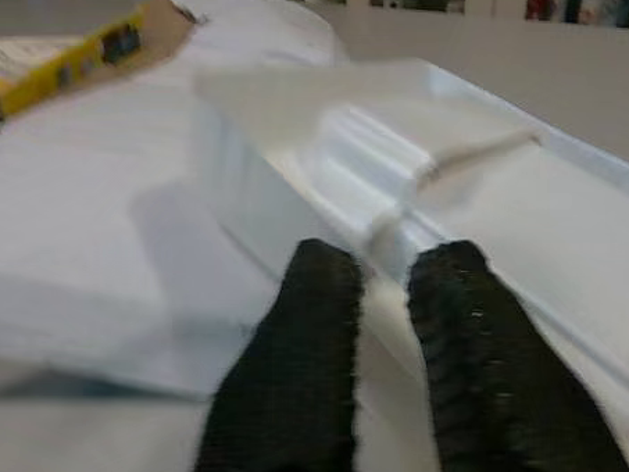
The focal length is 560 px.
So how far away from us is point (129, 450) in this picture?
13.0 cm.
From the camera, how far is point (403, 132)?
13.1 cm.
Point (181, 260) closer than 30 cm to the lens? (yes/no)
Yes.
